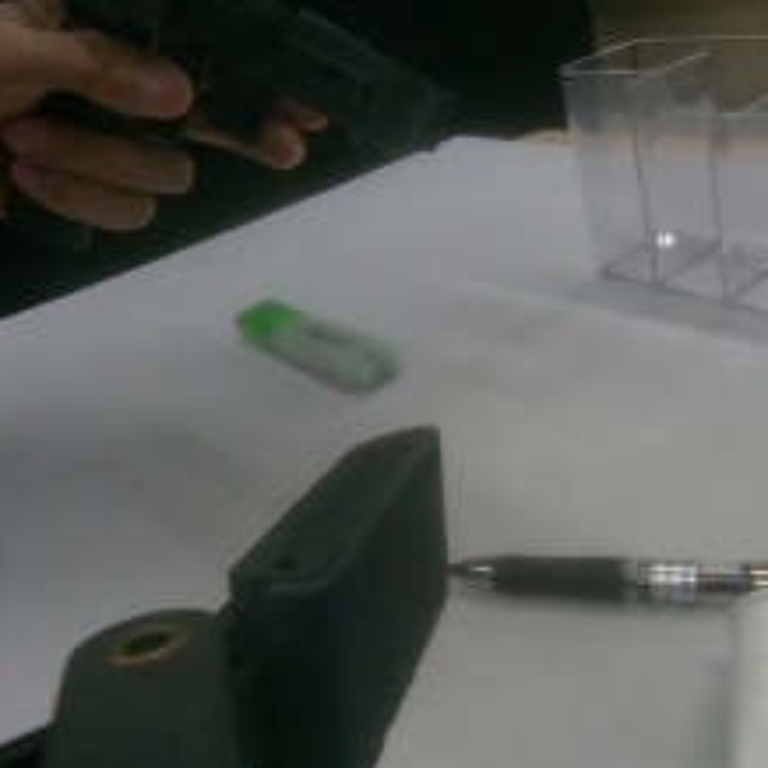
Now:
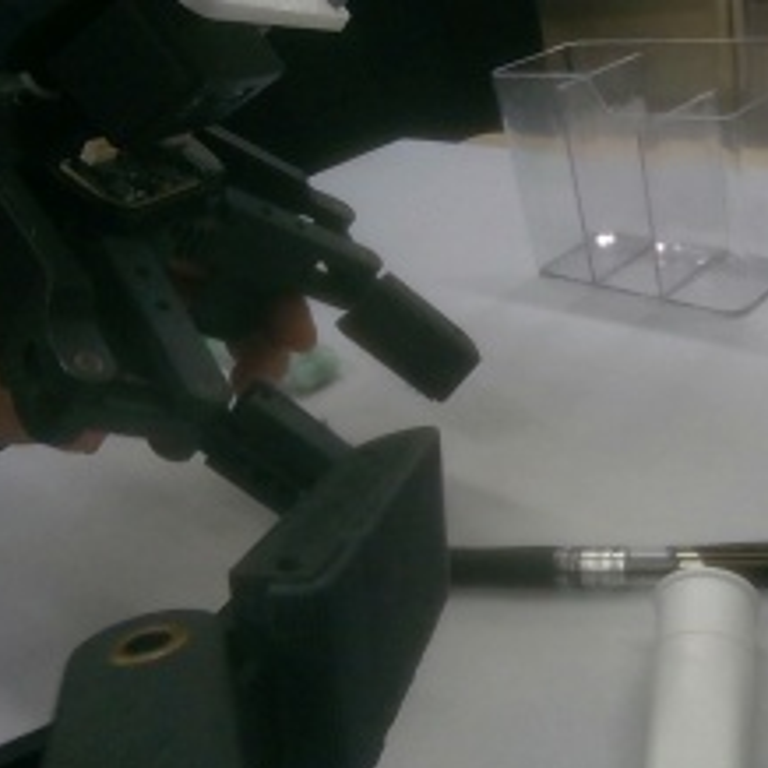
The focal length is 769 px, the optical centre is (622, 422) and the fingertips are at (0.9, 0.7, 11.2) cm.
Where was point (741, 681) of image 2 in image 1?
out of view
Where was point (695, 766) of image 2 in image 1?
out of view
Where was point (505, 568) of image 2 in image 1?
[569, 579]
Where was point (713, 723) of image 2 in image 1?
out of view
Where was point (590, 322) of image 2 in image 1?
[651, 325]
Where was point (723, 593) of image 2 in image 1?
out of view
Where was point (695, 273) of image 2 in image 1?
[761, 276]
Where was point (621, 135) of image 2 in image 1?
[690, 134]
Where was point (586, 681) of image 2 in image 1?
[657, 702]
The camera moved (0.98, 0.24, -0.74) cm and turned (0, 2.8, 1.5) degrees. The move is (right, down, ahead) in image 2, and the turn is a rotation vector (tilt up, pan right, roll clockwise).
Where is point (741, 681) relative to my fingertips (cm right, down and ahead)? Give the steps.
Match in image 1: out of view, so can't triangulate
Depth by eye ~ 16.5 cm
Right of the camera = (x - centre x) * depth / focal length = (741 - 622) * 16.5 / 769 = 2.6 cm
Down from the camera = (y - centre y) * depth / focal length = (681 - 422) * 16.5 / 769 = 5.6 cm
From the fingertips = (right, down, depth) - fingertips = (2.6, 5.6, 16.5) - (0.9, 0.7, 11.2) = (1.7, 4.9, 5.3) cm
Between the fingers? no
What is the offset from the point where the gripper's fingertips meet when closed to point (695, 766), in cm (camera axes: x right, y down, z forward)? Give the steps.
Match in image 1: out of view, so can't triangulate
Depth by eye ~ 14.9 cm
Right of the camera = (x - centre x) * depth / focal length = (695 - 622) * 14.9 / 769 = 1.4 cm
Down from the camera = (y - centre y) * depth / focal length = (766 - 422) * 14.9 / 769 = 6.7 cm
From the fingertips = (right, down, depth) - fingertips = (1.4, 6.7, 14.9) - (0.9, 0.7, 11.2) = (0.5, 6.0, 3.7) cm
Between the fingers? no
